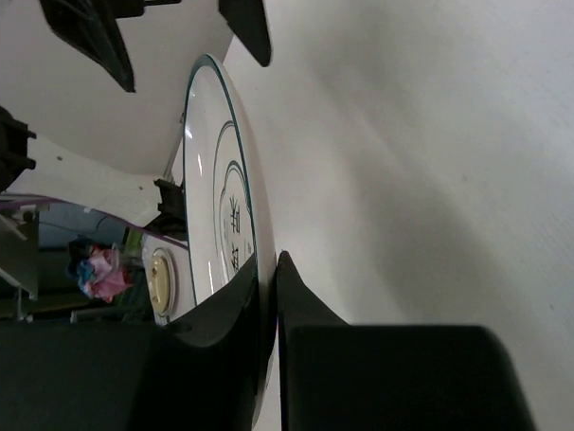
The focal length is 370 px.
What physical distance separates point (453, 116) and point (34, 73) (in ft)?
2.43

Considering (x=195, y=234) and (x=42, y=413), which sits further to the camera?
(x=195, y=234)

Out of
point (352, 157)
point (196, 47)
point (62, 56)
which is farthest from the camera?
point (196, 47)

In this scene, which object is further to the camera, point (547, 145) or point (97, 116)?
point (97, 116)

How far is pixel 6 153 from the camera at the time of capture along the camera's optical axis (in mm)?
407

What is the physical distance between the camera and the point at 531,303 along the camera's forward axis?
0.886 feet

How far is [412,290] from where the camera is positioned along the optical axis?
35.6cm

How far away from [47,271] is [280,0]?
2850 mm

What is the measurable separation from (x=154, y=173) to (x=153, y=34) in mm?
385

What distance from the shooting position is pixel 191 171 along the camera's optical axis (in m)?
0.25

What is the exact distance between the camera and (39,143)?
0.46 metres

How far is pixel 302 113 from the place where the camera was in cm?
50.8

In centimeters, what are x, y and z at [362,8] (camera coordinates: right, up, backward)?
(8.5, 23.6, -41.8)

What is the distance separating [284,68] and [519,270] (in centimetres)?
41.5

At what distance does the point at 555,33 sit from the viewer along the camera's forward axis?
0.26 meters

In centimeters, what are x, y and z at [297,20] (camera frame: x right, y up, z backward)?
(1.5, 27.6, -52.3)

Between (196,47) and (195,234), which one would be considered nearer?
(195,234)

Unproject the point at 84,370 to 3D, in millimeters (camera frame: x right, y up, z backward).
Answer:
(-17, -13, -31)

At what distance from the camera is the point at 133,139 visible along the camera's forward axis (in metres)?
0.89

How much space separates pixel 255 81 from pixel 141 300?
300.4cm

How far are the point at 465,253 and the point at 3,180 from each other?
0.48 m

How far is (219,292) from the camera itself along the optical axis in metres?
0.10

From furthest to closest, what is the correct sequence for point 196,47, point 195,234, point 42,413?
point 196,47
point 195,234
point 42,413
